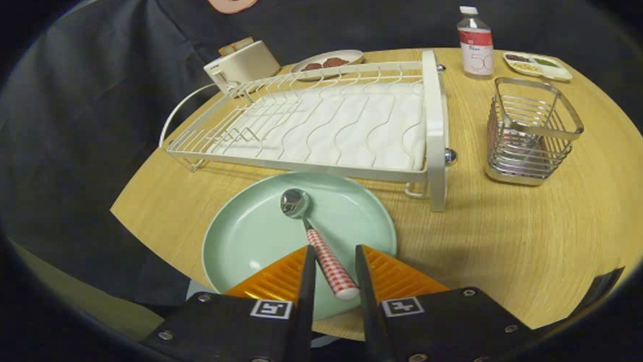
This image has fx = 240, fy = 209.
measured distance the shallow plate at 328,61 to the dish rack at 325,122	33.9 cm
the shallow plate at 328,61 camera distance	57.8 cm
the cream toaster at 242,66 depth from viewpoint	55.1 cm
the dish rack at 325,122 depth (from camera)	37.1 cm
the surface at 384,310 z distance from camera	7.1 cm
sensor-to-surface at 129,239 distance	82.7 cm
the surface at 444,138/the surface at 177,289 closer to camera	the surface at 444,138
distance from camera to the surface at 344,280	12.3 cm
